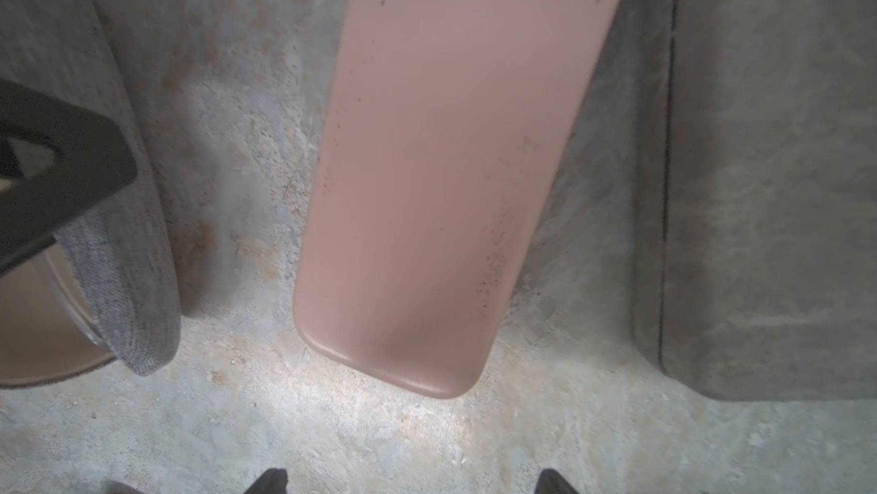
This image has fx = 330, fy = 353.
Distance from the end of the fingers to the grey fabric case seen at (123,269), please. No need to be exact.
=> 11 centimetres.
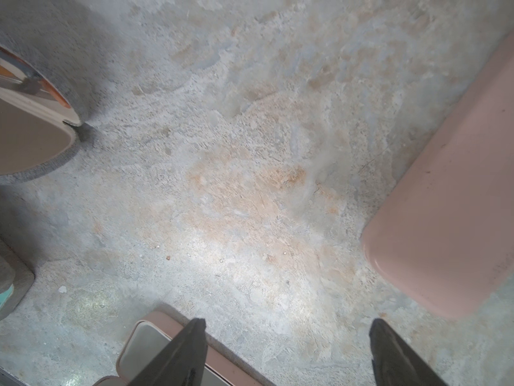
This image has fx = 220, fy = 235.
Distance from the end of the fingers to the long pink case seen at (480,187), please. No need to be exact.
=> 12 centimetres.
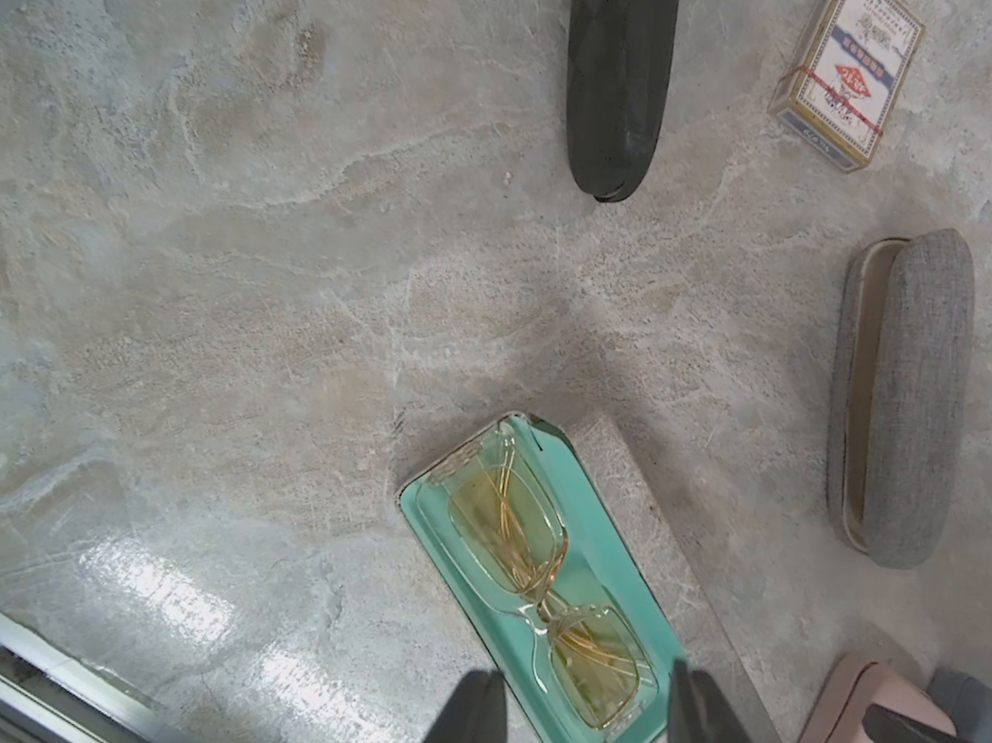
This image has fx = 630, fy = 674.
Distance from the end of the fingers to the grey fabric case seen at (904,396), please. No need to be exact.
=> 26 centimetres.
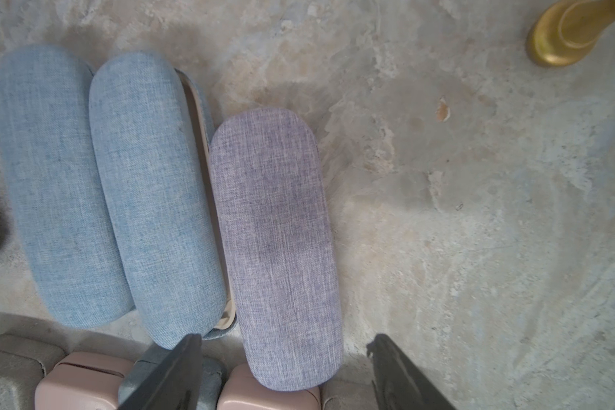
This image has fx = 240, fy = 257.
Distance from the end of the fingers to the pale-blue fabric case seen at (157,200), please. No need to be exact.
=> 10 centimetres.
